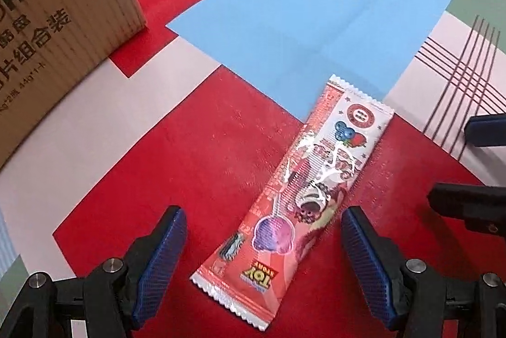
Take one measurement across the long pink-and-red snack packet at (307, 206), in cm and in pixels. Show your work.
Physical span ≈ 3.2 cm
Opposite edges: (268, 180), (329, 222)
Span in the image = sqrt((329 - 268)^2 + (222 - 180)^2) = 74 px
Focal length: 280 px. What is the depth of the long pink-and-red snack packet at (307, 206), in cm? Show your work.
Distance from the camera = focal length * physical span / span in the image = 280 * 3.2 / 74 = 12.1 cm
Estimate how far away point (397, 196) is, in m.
0.126
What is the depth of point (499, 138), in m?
0.111
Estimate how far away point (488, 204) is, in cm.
8.1
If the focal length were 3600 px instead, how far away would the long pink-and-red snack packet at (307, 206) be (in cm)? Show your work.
Distance from the camera = focal length * physical span / span in the image = 3600 * 3.2 / 74 = 155.7 cm
